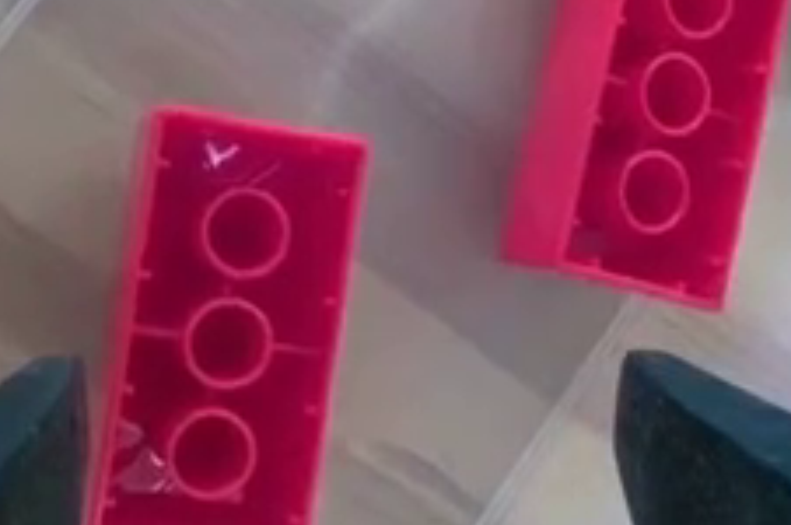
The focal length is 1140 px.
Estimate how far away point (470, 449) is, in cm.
20.3
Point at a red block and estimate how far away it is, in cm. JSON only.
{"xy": [642, 138], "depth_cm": 18.3}
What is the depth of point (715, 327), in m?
0.215
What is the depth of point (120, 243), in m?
0.186
